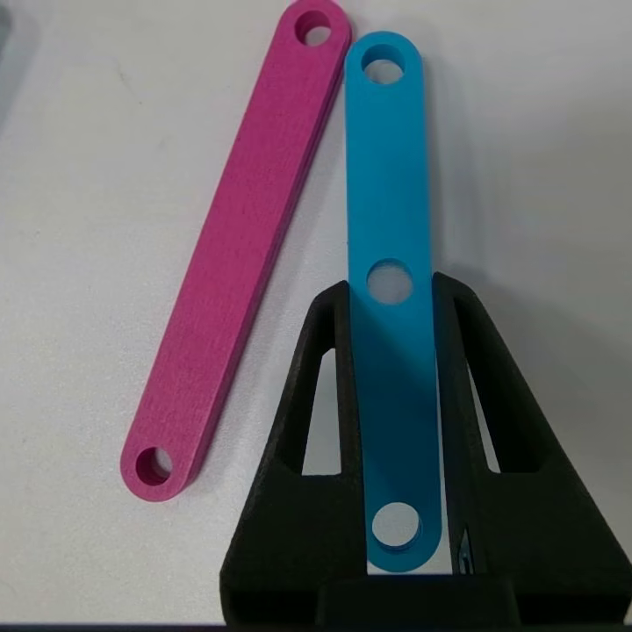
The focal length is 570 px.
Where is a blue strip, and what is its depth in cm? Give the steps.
Position in the image: (389, 175)
Edge pixels: (350, 304), (432, 300)
Size in the image = sqrt((432 - 350)**2 + (304 - 300)**2) = 82 px
True size ~ 1.8 cm
Depth = focal length * true size / size in the image = 570 * 1.8 / 82 = 12.5 cm
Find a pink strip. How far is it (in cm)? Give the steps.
Position in the image: (236, 254)
Edge pixels: (199, 236), (274, 263)
Size in the image = sqrt((274 - 199)**2 + (263 - 236)**2) = 80 px
True size ~ 1.9 cm
Depth = focal length * true size / size in the image = 570 * 1.9 / 80 = 13.5 cm
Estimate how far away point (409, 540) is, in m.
0.123
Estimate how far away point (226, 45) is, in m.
0.148
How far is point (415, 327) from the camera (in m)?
0.123
